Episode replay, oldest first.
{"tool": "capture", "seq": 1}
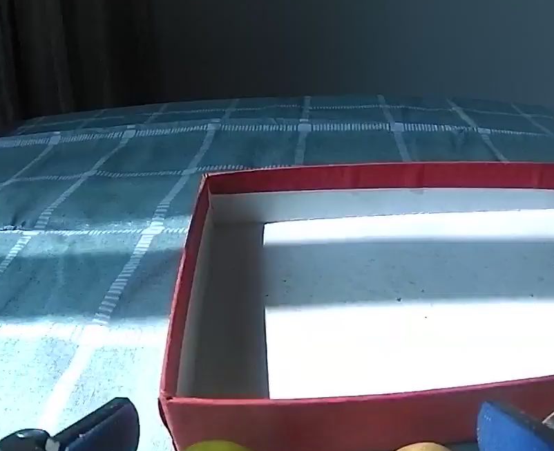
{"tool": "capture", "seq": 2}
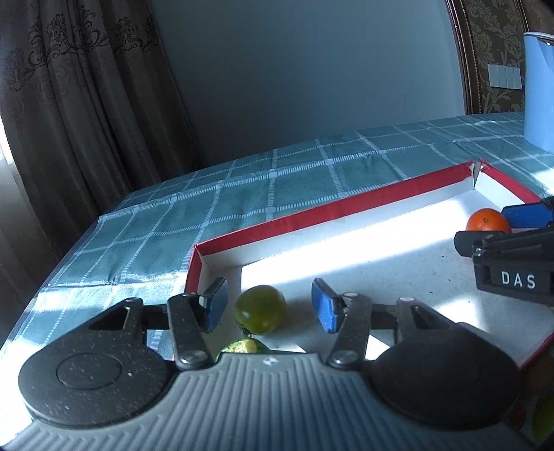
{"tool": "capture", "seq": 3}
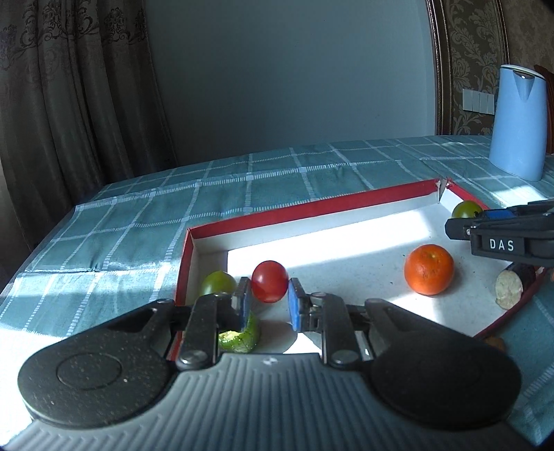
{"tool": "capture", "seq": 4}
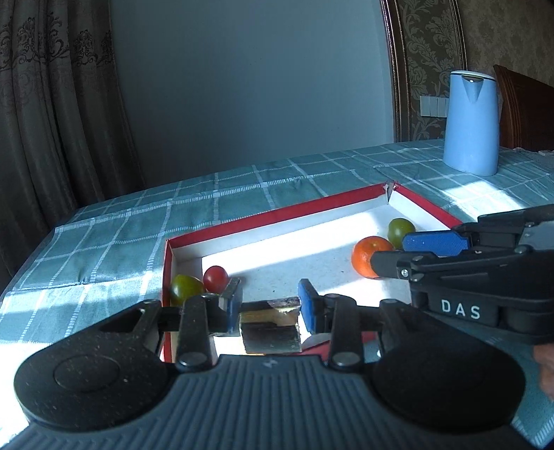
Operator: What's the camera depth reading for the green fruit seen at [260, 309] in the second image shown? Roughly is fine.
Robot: ~16 cm
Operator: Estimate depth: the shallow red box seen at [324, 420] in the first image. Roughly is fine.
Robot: ~15 cm
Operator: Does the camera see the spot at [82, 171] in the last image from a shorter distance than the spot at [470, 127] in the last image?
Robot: No
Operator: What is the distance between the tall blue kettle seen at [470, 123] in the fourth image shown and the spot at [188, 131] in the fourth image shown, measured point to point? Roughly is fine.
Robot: ~110 cm
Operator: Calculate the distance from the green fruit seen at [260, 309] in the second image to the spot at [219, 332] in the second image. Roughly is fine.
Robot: ~5 cm
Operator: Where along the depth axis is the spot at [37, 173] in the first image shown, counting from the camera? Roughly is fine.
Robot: ~45 cm
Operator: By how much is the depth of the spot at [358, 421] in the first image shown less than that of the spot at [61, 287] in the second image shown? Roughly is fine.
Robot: 14 cm
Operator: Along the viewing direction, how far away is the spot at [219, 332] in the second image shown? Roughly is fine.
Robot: ~18 cm
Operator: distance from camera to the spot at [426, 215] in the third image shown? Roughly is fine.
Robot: ~27 cm
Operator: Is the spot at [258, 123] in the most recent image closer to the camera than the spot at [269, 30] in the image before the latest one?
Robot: No
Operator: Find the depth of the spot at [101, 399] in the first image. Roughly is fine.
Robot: ~19 cm
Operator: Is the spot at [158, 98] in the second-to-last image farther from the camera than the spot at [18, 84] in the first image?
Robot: Yes
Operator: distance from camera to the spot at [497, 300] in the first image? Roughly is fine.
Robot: ~24 cm
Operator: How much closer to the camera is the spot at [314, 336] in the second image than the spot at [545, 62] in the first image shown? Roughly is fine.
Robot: 85 cm
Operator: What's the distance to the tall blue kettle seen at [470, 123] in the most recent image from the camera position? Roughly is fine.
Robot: ~42 cm
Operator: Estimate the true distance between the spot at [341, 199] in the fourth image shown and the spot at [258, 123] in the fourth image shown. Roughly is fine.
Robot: ~87 cm
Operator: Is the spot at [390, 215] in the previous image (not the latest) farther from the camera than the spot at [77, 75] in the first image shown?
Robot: No
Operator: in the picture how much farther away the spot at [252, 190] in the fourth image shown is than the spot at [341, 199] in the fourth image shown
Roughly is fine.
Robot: ~14 cm
